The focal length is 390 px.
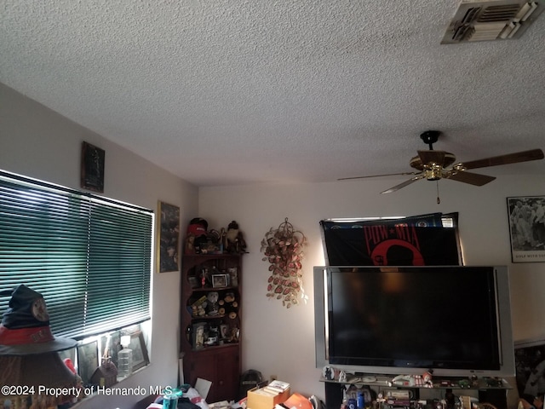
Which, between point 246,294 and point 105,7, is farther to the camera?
point 246,294

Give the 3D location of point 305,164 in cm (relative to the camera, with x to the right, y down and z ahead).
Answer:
(27, -33, 320)

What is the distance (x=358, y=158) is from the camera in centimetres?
302

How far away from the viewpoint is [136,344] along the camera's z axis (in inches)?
115

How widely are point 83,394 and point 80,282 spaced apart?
606 millimetres

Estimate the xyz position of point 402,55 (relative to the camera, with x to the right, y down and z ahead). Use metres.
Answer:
(0.51, -0.58, 1.52)

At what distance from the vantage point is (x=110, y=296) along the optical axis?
2590 millimetres

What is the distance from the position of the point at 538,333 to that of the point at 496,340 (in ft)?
2.30

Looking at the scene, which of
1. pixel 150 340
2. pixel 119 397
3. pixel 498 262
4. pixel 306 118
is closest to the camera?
pixel 306 118

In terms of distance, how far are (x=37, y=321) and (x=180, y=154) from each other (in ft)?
5.13

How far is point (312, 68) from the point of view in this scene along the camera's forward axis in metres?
1.62

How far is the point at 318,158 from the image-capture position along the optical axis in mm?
3012

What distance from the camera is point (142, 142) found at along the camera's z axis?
8.61ft

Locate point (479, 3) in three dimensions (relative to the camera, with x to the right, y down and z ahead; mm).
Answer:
(629, -611, 1188)

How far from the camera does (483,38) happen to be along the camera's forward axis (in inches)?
54.1

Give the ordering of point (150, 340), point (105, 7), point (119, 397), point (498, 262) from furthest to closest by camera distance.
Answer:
1. point (498, 262)
2. point (150, 340)
3. point (119, 397)
4. point (105, 7)

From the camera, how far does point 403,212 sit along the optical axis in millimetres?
3816

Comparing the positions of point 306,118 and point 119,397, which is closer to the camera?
point 306,118

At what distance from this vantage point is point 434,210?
148 inches

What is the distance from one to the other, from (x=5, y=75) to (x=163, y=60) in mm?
730

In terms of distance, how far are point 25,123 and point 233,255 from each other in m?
2.32

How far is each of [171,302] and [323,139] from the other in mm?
2024

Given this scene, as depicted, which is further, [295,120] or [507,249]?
[507,249]
